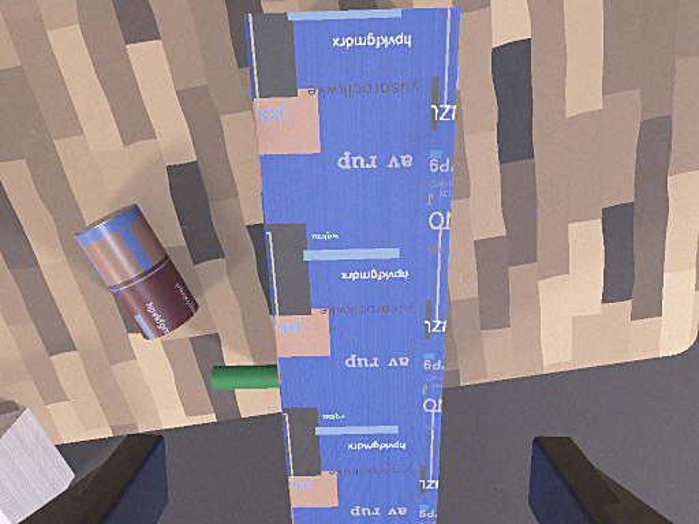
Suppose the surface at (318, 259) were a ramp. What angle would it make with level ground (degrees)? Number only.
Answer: 0
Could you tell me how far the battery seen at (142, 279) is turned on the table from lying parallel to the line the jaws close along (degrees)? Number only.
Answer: 66
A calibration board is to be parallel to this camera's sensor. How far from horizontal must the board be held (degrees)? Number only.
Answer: 23
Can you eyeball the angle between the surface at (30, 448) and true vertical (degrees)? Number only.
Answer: 0
